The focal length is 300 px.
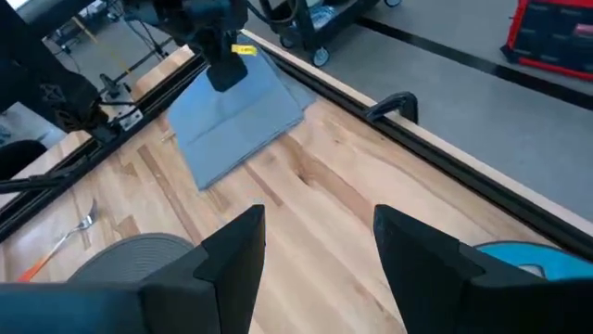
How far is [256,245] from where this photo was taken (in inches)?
3.41

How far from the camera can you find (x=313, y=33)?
63.30 inches

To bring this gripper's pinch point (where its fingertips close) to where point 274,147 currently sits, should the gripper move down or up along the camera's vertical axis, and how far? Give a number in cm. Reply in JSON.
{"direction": "up", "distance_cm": 5.3}

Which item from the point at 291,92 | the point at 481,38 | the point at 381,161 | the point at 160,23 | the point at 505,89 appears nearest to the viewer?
the point at 160,23

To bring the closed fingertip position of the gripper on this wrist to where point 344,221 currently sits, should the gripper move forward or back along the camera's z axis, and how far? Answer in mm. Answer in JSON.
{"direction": "forward", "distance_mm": 310}

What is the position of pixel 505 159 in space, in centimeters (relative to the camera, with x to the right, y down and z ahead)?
(84.8, -3.5, 119.6)

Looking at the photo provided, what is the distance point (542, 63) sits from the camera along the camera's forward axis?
4.252ft

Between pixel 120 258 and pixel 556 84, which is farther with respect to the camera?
pixel 556 84

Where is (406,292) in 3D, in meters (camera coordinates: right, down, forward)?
(0.031, 0.035, 0.083)

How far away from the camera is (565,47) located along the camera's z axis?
1.203 meters

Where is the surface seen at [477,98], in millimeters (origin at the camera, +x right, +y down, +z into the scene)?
(842, -316, 1371)

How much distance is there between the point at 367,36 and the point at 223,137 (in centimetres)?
156.7

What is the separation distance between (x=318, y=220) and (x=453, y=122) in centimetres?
117.6

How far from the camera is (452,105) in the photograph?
139.4cm

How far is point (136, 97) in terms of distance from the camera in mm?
746

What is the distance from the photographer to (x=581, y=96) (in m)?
1.229

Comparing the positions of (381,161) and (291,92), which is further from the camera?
(291,92)

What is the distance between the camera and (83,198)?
2.031 feet

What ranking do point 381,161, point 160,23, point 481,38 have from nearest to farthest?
point 160,23 < point 381,161 < point 481,38

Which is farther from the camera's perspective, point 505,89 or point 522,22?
point 505,89

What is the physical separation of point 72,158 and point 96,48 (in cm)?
290.8

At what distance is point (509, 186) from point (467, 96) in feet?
4.017

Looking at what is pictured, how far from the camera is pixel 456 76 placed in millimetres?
1469

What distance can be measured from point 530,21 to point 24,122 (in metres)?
3.679

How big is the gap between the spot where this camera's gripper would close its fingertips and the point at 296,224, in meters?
0.336

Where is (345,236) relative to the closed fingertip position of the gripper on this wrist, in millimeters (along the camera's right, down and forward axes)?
(58, 74, 299)

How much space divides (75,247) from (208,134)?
1.059 feet
